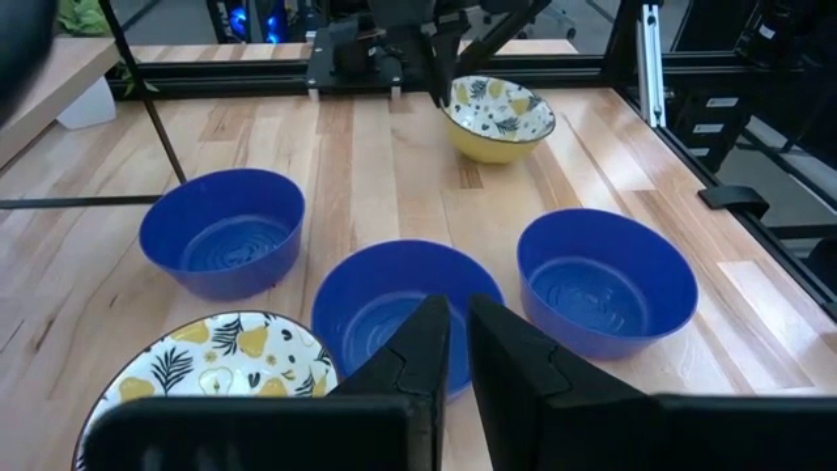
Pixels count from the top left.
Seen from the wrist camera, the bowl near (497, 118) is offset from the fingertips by 7.8 cm to the right.
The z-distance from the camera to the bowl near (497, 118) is 50.1 cm.
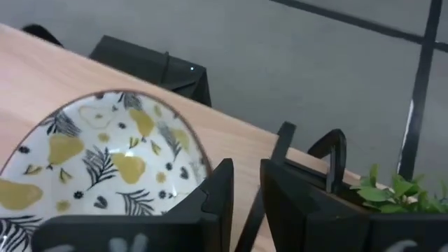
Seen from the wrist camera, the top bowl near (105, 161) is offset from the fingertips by 12.4 cm to the left.
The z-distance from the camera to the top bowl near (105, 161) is 21.5 cm.
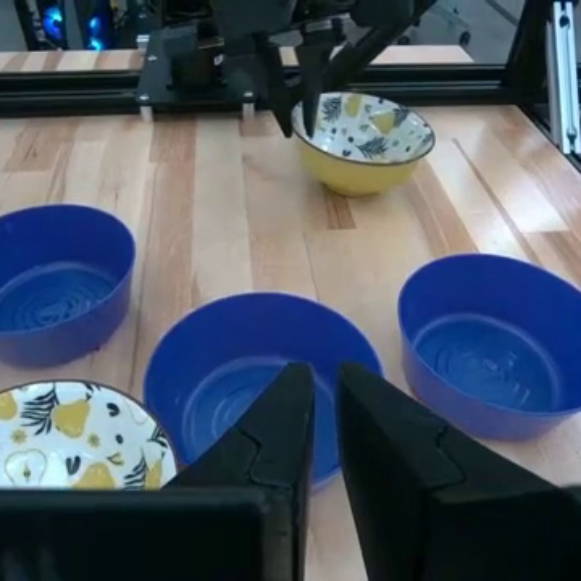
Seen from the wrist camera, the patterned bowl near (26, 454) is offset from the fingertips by 13.7 cm to the left.
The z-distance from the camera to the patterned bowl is 26.0 cm.
